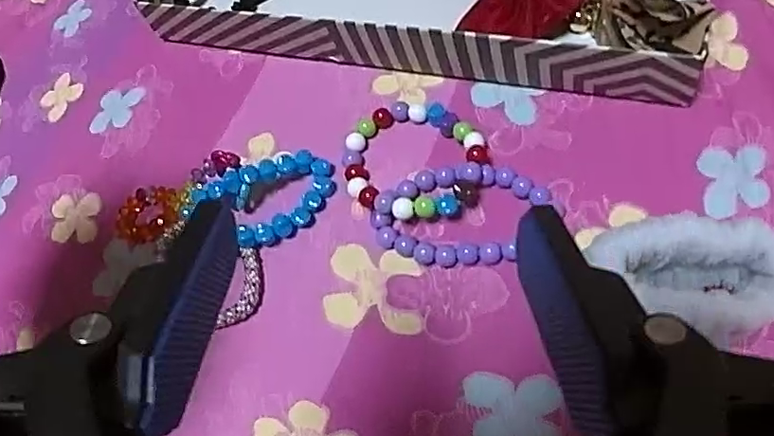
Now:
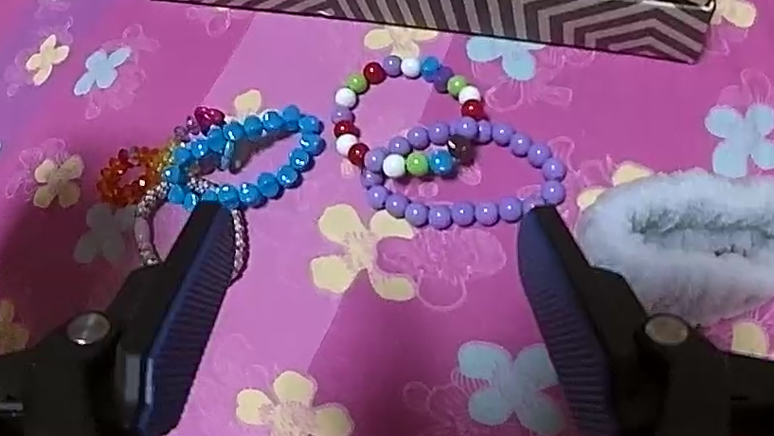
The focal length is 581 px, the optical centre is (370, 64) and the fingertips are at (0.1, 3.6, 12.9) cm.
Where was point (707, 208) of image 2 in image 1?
[695, 249]
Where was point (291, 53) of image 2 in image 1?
[302, 97]
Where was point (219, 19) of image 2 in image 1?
[232, 62]
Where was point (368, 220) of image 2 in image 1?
[378, 259]
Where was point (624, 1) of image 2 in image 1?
[621, 51]
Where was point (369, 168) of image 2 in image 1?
[378, 210]
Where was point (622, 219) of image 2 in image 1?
[616, 260]
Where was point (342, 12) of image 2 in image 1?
[351, 58]
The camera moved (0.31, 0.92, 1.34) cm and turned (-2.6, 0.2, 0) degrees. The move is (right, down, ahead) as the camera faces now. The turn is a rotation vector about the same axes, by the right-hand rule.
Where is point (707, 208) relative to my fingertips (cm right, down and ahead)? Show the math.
In image 1: (695, 249)
Lens distortion: too large to triangulate
Estimated depth ≈ 15.6 cm
Right of the camera ≈ 10.5 cm
Down from the camera ≈ 4.5 cm
Offset = (right, down, depth) − fingertips = (10.5, 4.5, 15.6) − (0.1, 3.6, 12.9) = (10.4, 0.9, 2.7) cm
If I closed now, would that point be between the fingertips? no
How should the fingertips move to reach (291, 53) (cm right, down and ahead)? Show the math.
In image 1: (302, 97)
Lens distortion: small
Without the rotation = (302, 97) rotated by (2.6, -0.2, 0) degrees = (300, 71)
Parallax in y = 71 − 53 = 18 px
Pixels from centre = 71 − 64 = 7 px
Depth = (focal length × move down − pixels from centre × move ahead) / parallax = (581 × 0.92 − 7 × 1.34) / 18 = (534.52 − 9.38) / 18 = 525.14 / 18 = 29.2 cm
Right of the camera = (x − centre x) × depth / focal length = (291 − 370) × 29.2 / 581 = -4.0 cm
Down from the camera = (y − centre y) × depth / focal length = (53 − 64) × 29.2 / 581 = -0.6 cm
Offset = (right, down, depth) − fingertips = (-4.0, -0.6, 29.2) − (0.1, 3.6, 12.9) = (-4.1, -4.2, 16.3) cm
If I closed now, would that point be between the fingertips? no
